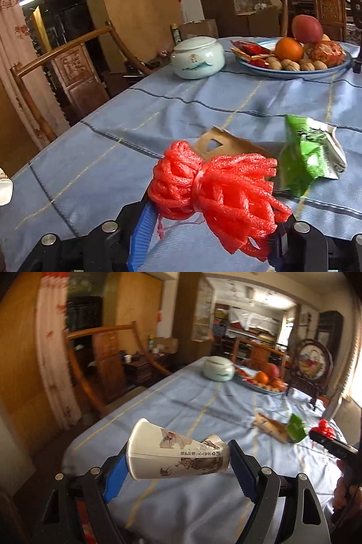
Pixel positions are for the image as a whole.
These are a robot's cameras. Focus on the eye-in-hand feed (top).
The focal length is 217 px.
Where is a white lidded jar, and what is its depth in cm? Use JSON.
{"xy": [197, 59], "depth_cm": 47.9}
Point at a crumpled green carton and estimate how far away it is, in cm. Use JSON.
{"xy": [307, 159], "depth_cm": 18.3}
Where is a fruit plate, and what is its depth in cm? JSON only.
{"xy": [297, 57], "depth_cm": 45.1}
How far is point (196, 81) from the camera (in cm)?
51.2
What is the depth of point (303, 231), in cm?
7.1
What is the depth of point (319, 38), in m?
0.425
